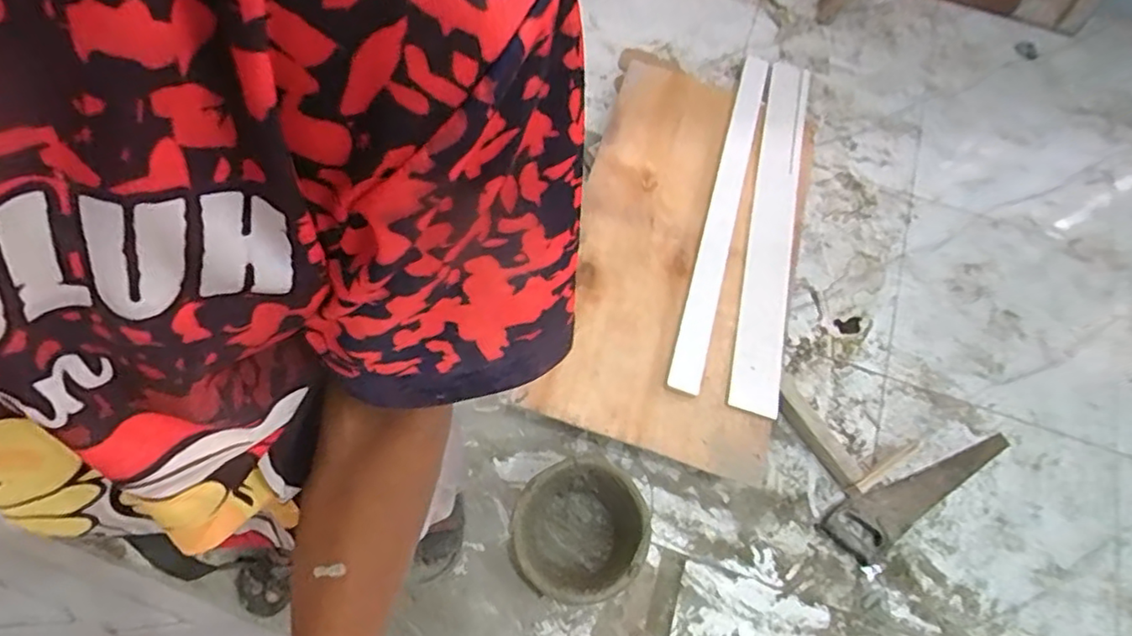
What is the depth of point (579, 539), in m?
1.09
